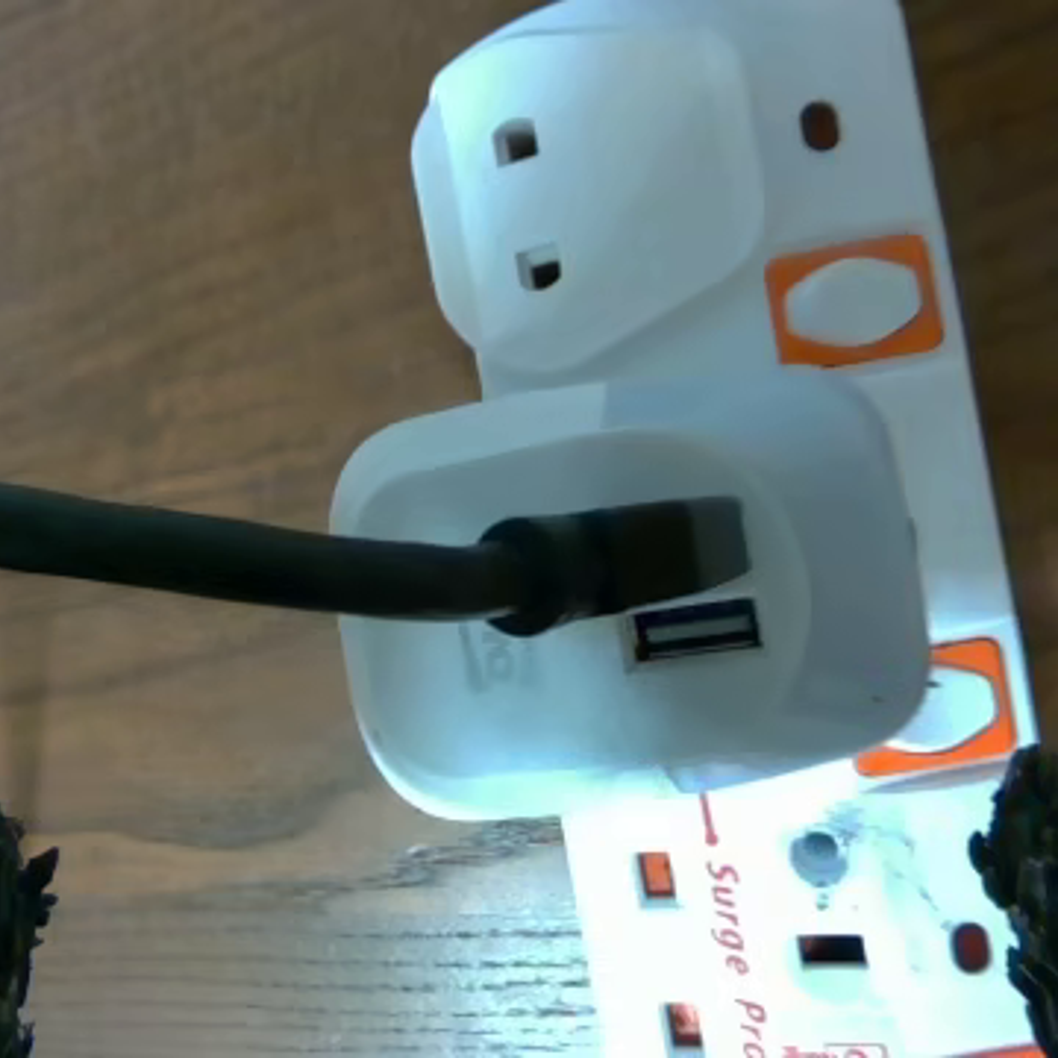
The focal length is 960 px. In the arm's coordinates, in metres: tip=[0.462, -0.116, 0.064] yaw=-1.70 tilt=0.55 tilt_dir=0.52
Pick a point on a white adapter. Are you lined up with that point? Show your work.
White adapter: at (706, 692)
Spot straight below the gripper: (524, 823)
Gap right in the picture ≈ 0.021 m
Gap up in the picture ≈ 0.017 m
Picture right, in the arm's axes = (cos(yaw), sin(yaw)) = (cos(-1.70), sin(-1.70)) = (-0.129, -0.992)
Picture up, in the arm's axes = (-sin(yaw), cos(yaw)) = (0.992, -0.129)
Move = gap right · picture right + gap up · picture up = 0.021 · (-0.129, -0.992) + 0.017 · (0.992, -0.129) = (0.014, -0.023) m
Target = tip + move = (0.462, -0.116) + (0.014, -0.023) = (0.476, -0.139) m
Distance to move = √(0.014² + (-0.023)²) = 0.027 m
Lined up (within 0.02 m)? 0.027 ≥ 0.02, so no
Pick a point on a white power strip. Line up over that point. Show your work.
White power strip: at (706, 236)
Spot straight below the gripper: (524, 823)
Gap right in the picture ≈ 0.018 m
Gap up in the picture ≈ 0.073 m
Picture right, in the arm's axes = (cos(yaw), sin(yaw)) = (cos(-1.70), sin(-1.70)) = (-0.129, -0.992)
Picture up, in the arm's axes = (-sin(yaw), cos(yaw)) = (0.992, -0.129)
Move = gap right · picture right + gap up · picture up = 0.018 · (-0.129, -0.992) + 0.073 · (0.992, -0.129) = (0.070, -0.027) m
Target = tip + move = (0.462, -0.116) + (0.070, -0.027) = (0.532, -0.143) m
Distance to move = √(0.070² + (-0.027)²) = 0.075 m
Lined up already (within 0.02 m)? 0.075 ≥ 0.02, so no
